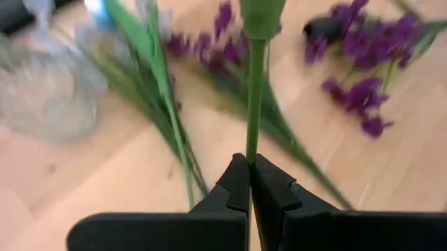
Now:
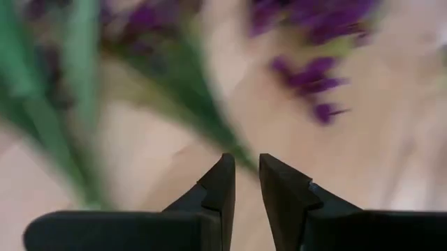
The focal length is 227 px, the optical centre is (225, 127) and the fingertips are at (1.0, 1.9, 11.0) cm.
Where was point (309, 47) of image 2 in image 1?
[357, 72]
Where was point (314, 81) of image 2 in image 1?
[361, 98]
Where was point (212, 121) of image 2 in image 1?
[276, 127]
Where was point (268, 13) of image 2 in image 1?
[322, 46]
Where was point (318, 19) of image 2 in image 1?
[363, 48]
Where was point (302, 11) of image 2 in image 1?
[351, 43]
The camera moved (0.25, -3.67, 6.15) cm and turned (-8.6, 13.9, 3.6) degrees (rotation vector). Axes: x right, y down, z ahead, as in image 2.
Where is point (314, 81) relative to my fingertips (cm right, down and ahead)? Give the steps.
Same point in image 1: (361, 98)
Lens distortion: small
With the camera's turn undone = (361, 98) rotated by (8.6, -13.9, -3.6) degrees = (295, 61)
Disparity in y = 61 - 81 = -20 px
Pixels from centre = 61 - 127 = -66 px
Depth = (focal length * move down - pixels from centre * move ahead) / disparity = (227 * (-3.67) - (-66) * 6.15) / (-20) = (-833.09 - (-405.9)) / (-20) = -427.19 / (-20) = 21.4 cm
Right of the camera = (x - centre x) * depth / focal length = (314 - 225) * 21.4 / 227 = 8.4 cm
Down from the camera = (y - centre y) * depth / focal length = (81 - 127) * 21.4 / 227 = -4.3 cm
From the fingertips = (right, down, depth) - fingertips = (8.4, -4.3, 21.4) - (1.0, 1.9, 11.0) = (7.4, -6.2, 10.4) cm
Would the fingertips close on that exact spot? no
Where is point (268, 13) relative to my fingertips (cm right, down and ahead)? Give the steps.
Same point in image 1: (322, 46)
Lens distortion: small
With the camera's turn undone = (322, 46) rotated by (8.6, -13.9, -3.6) degrees = (260, 8)
Disparity in x = 260 - 268 = -8 px, too small to triangulate
Estimated depth: about 20.6 cm
Right of the camera: about 3.9 cm
Down from the camera: about -10.5 cm
From the fingertips = (right, down, depth) - fingertips = (3.9, -10.5, 20.6) - (1.0, 1.9, 11.0) = (2.9, -12.4, 9.6) cm
Would the fingertips close on that exact spot? no
